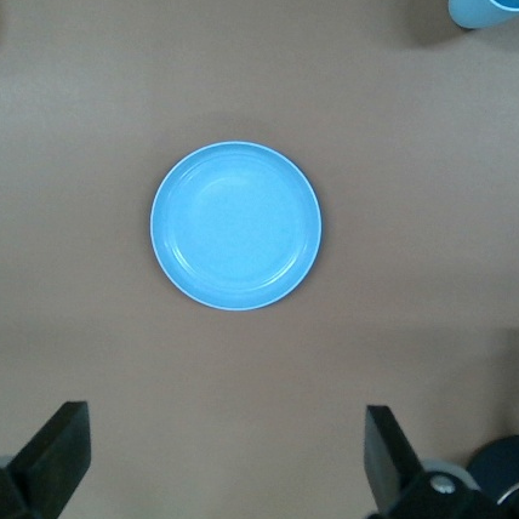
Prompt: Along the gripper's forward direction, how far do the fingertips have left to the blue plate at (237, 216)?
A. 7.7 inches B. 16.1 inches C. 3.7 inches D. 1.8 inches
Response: B. 16.1 inches

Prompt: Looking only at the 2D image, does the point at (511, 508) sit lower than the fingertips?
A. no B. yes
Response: B. yes

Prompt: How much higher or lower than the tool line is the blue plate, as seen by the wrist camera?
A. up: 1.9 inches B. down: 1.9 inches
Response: A. up: 1.9 inches

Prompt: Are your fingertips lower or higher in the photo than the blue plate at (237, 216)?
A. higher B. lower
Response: B. lower

